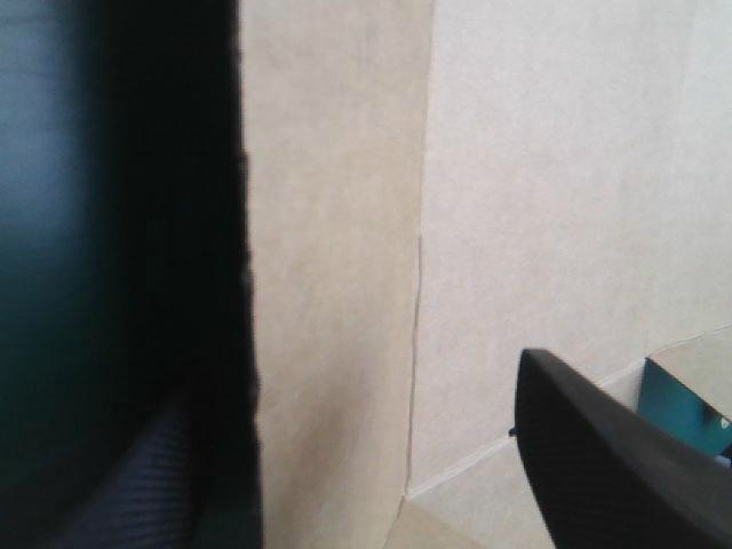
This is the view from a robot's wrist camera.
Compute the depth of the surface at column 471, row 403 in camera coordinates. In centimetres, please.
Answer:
Around 22.7 cm
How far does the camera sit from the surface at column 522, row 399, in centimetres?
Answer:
Around 11.5 cm
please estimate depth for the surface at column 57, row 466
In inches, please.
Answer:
Around 3.1 in
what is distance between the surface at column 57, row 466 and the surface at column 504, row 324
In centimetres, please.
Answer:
Around 18.3 cm
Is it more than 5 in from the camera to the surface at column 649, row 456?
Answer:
No
